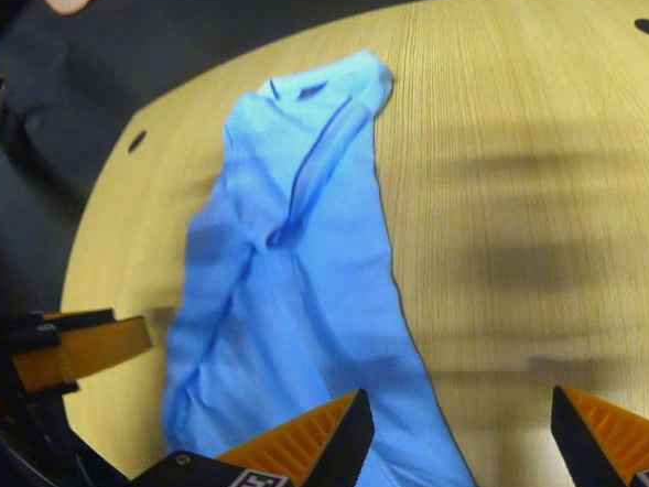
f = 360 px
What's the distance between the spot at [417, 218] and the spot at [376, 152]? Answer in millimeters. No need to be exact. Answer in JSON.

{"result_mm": 90}

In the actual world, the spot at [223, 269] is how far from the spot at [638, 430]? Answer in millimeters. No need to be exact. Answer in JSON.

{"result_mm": 297}

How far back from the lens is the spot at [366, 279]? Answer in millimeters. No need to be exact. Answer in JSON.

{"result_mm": 242}

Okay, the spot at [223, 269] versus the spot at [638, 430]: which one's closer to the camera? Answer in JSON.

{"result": "spot at [638, 430]"}

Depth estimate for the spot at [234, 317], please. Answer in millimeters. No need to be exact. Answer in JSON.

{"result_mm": 278}

